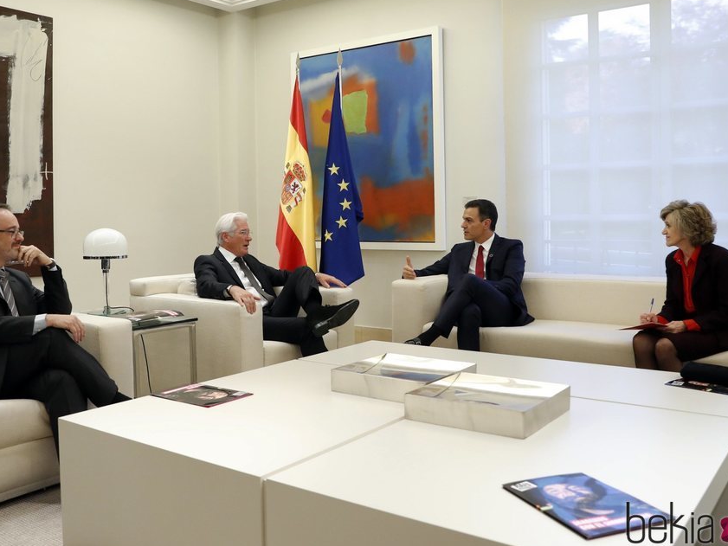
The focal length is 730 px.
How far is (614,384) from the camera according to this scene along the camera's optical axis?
2648mm

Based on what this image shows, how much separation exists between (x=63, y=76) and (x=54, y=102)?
223mm

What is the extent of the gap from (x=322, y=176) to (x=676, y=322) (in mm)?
3539

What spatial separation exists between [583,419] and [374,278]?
4.20 meters

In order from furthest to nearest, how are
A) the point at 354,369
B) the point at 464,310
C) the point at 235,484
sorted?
the point at 464,310 → the point at 354,369 → the point at 235,484

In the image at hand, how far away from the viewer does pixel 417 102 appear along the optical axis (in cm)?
593

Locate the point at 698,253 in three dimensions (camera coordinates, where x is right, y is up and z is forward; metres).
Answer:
(1.77, 0.10, 3.87)

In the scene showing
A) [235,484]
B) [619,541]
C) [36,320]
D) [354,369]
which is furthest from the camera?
[36,320]

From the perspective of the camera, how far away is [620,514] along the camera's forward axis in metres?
1.44

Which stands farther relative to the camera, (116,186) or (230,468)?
(116,186)

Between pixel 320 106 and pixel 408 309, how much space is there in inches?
99.6

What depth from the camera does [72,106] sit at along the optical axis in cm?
560

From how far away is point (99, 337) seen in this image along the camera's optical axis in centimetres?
323

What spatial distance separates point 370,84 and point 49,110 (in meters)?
2.55

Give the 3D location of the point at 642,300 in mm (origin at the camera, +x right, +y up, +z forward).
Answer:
(1723, -171, 4521)

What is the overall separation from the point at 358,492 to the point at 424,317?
10.4ft

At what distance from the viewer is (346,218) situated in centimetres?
572

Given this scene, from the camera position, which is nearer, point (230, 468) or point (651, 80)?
point (230, 468)

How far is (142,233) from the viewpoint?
616 cm

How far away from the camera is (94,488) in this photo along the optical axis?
6.56ft

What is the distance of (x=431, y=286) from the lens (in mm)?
4766

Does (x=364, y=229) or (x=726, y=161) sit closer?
(x=726, y=161)

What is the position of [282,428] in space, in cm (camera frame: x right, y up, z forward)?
(-23, -44, 207)
